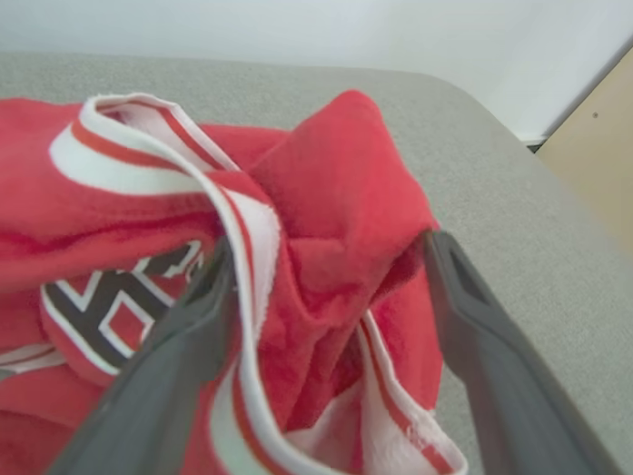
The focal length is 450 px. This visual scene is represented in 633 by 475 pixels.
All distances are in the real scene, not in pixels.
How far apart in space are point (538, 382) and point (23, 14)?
1.655 feet

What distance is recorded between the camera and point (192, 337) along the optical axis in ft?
0.258

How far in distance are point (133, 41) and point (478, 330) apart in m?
0.506

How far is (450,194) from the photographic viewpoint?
386 millimetres

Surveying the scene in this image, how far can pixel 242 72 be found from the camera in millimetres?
388

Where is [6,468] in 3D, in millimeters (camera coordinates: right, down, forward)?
(-84, 63, 120)

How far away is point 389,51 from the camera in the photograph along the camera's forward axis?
679 millimetres

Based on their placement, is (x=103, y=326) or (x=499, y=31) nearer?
(x=103, y=326)

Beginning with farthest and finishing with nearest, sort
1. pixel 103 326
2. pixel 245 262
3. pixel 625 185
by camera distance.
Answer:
pixel 625 185, pixel 103 326, pixel 245 262

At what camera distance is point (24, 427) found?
0.123 metres

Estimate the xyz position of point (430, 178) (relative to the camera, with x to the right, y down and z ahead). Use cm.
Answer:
(10.4, -5.3, 39.0)

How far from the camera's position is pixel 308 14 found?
1.815 ft

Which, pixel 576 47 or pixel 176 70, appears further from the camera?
pixel 576 47

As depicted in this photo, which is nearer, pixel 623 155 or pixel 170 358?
pixel 170 358

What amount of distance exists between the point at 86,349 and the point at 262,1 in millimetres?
496

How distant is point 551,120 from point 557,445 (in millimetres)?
1197

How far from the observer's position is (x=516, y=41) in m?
0.815

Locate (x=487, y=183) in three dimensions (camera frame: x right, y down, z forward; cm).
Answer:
(17.2, -5.4, 43.3)

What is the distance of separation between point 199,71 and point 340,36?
12.45 inches

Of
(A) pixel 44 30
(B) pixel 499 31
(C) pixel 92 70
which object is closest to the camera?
(C) pixel 92 70

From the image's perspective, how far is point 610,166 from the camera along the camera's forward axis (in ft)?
3.045

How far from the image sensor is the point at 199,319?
81 millimetres

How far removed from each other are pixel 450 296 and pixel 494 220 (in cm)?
33.2
